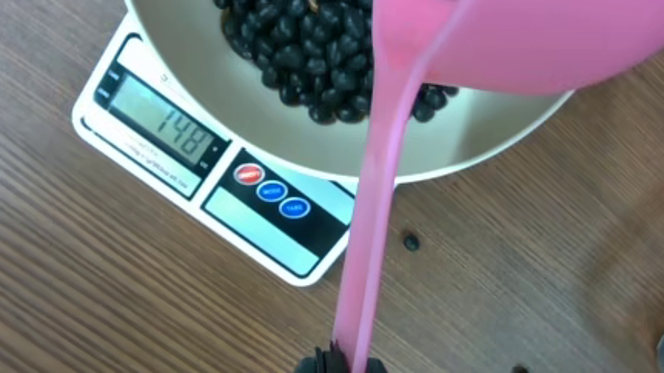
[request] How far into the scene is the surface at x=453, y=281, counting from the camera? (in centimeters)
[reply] 28.8 centimeters
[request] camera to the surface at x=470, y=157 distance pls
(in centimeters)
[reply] 16.9 centimeters
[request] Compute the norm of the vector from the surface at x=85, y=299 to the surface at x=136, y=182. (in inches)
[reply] 3.1 inches
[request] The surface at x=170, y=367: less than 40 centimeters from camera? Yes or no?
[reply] yes
